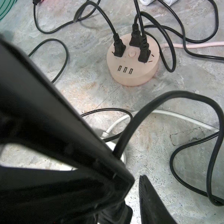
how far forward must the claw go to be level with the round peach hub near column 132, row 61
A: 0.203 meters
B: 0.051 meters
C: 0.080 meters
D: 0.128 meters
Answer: A
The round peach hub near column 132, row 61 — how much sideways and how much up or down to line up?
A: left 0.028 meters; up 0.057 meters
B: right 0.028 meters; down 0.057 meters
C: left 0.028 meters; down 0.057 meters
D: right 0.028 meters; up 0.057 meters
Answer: D
